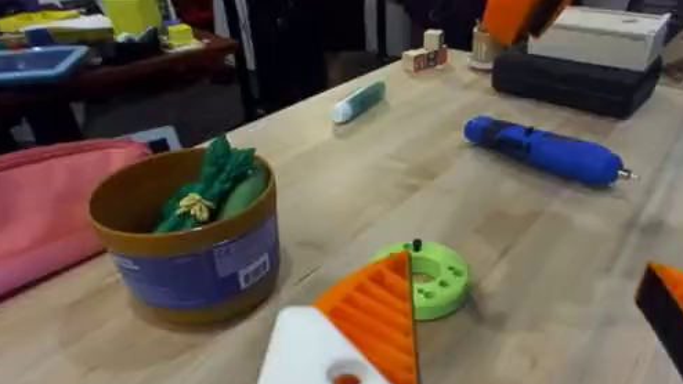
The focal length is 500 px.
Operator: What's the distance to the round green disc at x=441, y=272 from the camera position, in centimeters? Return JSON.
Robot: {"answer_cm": 43}
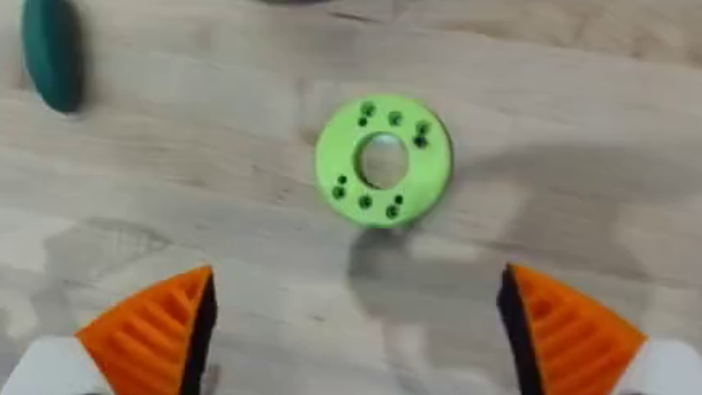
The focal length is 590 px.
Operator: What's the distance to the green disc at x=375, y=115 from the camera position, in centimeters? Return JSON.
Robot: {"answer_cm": 39}
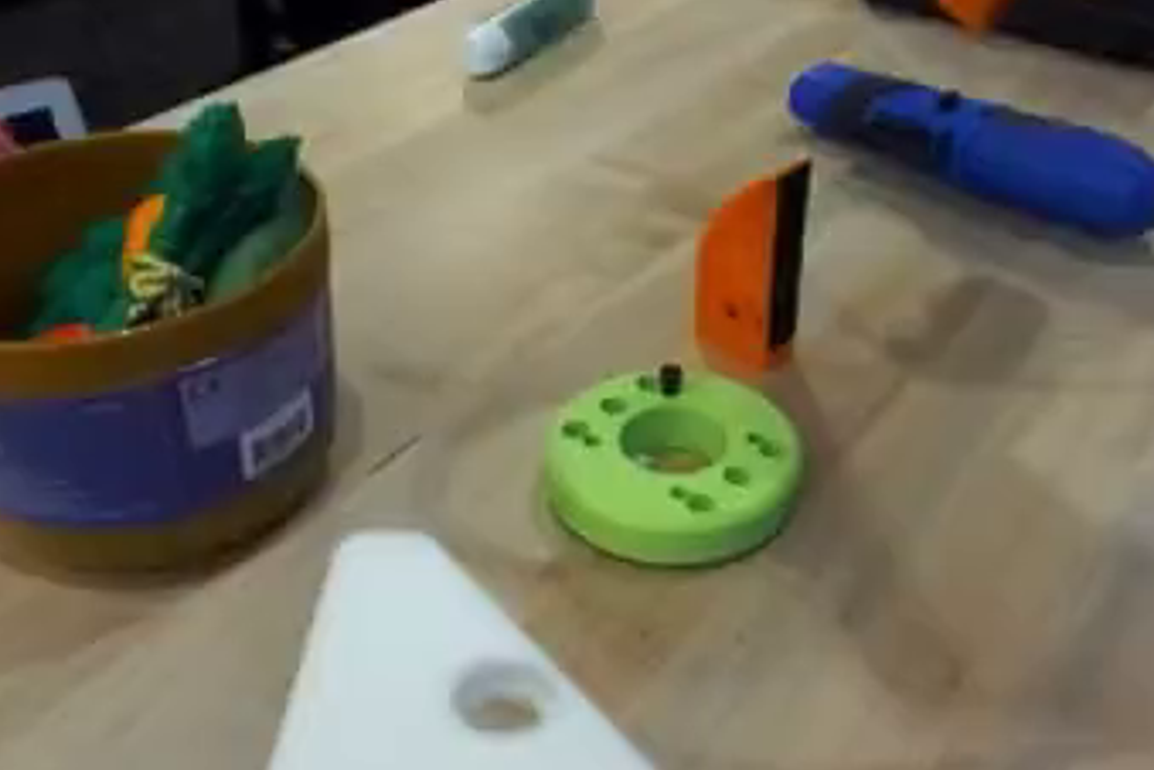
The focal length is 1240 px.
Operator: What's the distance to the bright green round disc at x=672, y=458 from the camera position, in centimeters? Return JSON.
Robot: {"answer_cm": 45}
